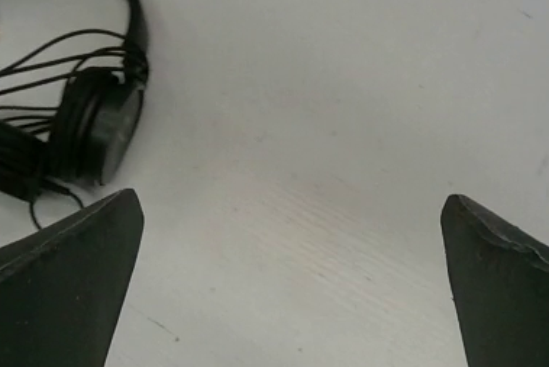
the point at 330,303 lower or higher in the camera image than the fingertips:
lower
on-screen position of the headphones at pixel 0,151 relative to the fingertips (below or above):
above
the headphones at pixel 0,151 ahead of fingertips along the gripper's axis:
0.109 metres
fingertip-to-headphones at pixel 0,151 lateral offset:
0.166 metres left
